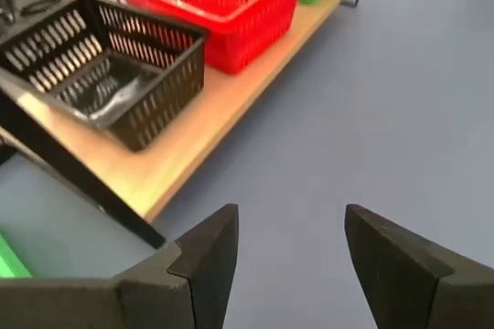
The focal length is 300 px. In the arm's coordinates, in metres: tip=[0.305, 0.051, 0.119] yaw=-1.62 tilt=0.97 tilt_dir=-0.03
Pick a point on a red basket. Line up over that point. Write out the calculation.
Red basket: at (247, 23)
Where the gripper would land: (285, 297)
Error right in the picture ≈ -0.025 m
Error up in the picture ≈ 0.190 m
Picture right, in the arm's axes = (cos(yaw), sin(yaw)) = (cos(-1.62), sin(-1.62)) = (-0.049, -0.999)
Picture up, in the arm's axes = (-sin(yaw), cos(yaw)) = (0.999, -0.049)
Move = error right * picture right + error up * picture up = -0.025 * (-0.049, -0.999) + 0.190 * (0.999, -0.049) = (0.191, 0.016) m
Target = tip + move = (0.305, 0.051) + (0.191, 0.016) = (0.496, 0.067) m
Distance to move = sqrt(0.191^2 + 0.016^2) = 0.192 m
Lined up before moving (within 0.02 m)? 0.192 >= 0.02, so no
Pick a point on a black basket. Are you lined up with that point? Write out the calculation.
Black basket: at (107, 58)
Where the gripper would land: (285, 297)
Error right in the picture ≈ -0.174 m
Error up in the picture ≈ 0.217 m
Picture right, in the arm's axes = (cos(yaw), sin(yaw)) = (cos(-1.62), sin(-1.62)) = (-0.049, -0.999)
Picture up, in the arm's axes = (-sin(yaw), cos(yaw)) = (0.999, -0.049)
Move = error right * picture right + error up * picture up = -0.174 * (-0.049, -0.999) + 0.217 * (0.999, -0.049) = (0.225, 0.163) m
Target = tip + move = (0.305, 0.051) + (0.225, 0.163) = (0.530, 0.214) m
Distance to move = sqrt(0.225^2 + 0.163^2) = 0.278 m
Lined up (within 0.02 m)? 0.278 >= 0.02, so no
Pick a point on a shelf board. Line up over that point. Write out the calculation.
Shelf board: at (145, 176)
Where the gripper would land: (285, 297)
Error right in the picture ≈ -0.102 m
Error up in the picture ≈ 0.075 m
Picture right, in the arm's axes = (cos(yaw), sin(yaw)) = (cos(-1.62), sin(-1.62)) = (-0.049, -0.999)
Picture up, in the arm's axes = (-sin(yaw), cos(yaw)) = (0.999, -0.049)
Move = error right * picture right + error up * picture up = -0.102 * (-0.049, -0.999) + 0.075 * (0.999, -0.049) = (0.080, 0.098) m
Target = tip + move = (0.305, 0.051) + (0.080, 0.098) = (0.385, 0.149) m
Distance to move = sqrt(0.080^2 + 0.098^2) = 0.127 m
Lined up before moving (within 0.02 m)? 0.127 >= 0.02, so no
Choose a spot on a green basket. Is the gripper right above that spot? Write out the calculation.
Green basket: at (7, 266)
Where the gripper would land: (285, 297)
Error right in the picture ≈ -0.171 m
Error up in the picture ≈ 0.007 m
Picture right, in the arm's axes = (cos(yaw), sin(yaw)) = (cos(-1.62), sin(-1.62)) = (-0.049, -0.999)
Picture up, in the arm's axes = (-sin(yaw), cos(yaw)) = (0.999, -0.049)
Move = error right * picture right + error up * picture up = -0.171 * (-0.049, -0.999) + 0.007 * (0.999, -0.049) = (0.015, 0.170) m
Target = tip + move = (0.305, 0.051) + (0.015, 0.170) = (0.320, 0.221) m
Distance to move = sqrt(0.015^2 + 0.170^2) = 0.171 m
Lined up (within 0.02 m)? 0.171 >= 0.02, so no
